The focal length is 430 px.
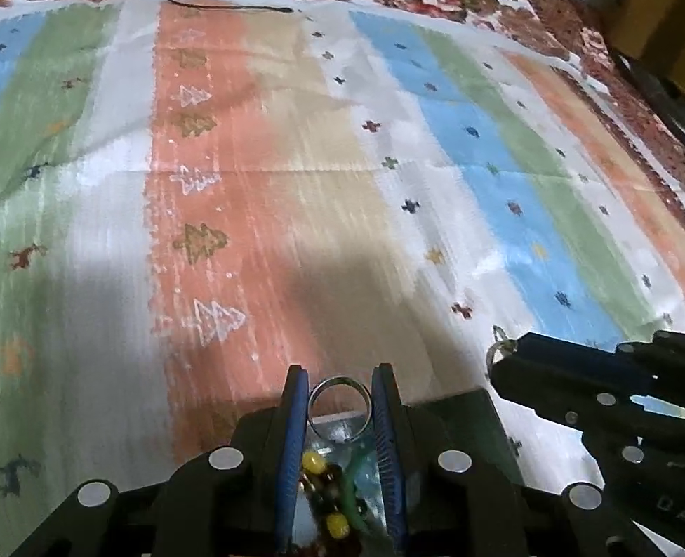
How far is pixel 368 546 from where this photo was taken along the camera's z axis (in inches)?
8.46

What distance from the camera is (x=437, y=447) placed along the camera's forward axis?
0.09m

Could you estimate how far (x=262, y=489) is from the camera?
7.3 centimetres

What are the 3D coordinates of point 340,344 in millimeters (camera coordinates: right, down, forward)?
(-2, 46, 299)

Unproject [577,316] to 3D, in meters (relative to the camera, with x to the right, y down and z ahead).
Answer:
(0.234, 0.038, 0.384)

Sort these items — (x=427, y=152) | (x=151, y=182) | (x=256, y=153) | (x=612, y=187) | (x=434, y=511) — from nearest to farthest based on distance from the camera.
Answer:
(x=434, y=511), (x=151, y=182), (x=256, y=153), (x=427, y=152), (x=612, y=187)

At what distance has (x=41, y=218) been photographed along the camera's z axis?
0.28 metres

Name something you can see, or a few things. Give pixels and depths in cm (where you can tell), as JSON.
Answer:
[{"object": "beaded bracelet", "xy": [323, 502]}, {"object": "silver ring", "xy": [340, 392]}, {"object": "striped cloth", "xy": [260, 177], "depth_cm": 36.8}]

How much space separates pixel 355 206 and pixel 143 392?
0.24 m

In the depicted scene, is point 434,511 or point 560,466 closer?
point 434,511

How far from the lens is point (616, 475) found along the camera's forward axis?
92mm

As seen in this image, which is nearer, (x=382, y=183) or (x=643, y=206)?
(x=382, y=183)

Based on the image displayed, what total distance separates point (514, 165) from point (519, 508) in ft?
1.66

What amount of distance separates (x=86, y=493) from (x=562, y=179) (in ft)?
2.00

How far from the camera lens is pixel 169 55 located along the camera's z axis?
438 millimetres

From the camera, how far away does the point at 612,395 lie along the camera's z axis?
122mm

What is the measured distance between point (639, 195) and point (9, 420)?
2.800ft

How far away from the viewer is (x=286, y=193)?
1.201 feet
